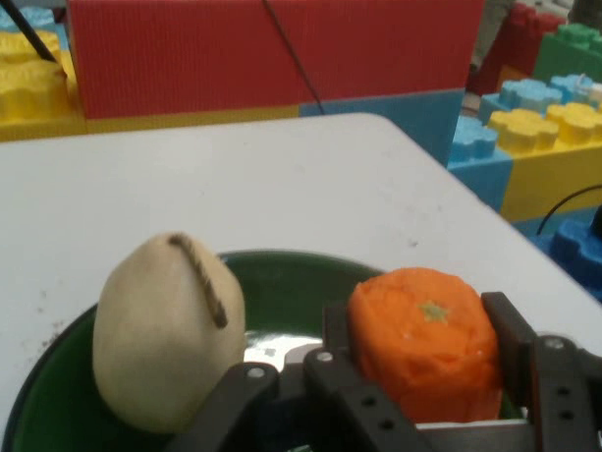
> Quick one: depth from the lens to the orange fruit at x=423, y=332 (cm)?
16.9
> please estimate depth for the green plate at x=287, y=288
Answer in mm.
347
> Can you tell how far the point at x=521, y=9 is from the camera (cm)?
211.4
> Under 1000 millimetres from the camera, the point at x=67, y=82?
Yep
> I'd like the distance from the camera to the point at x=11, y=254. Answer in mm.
387
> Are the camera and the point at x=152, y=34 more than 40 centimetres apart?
Yep
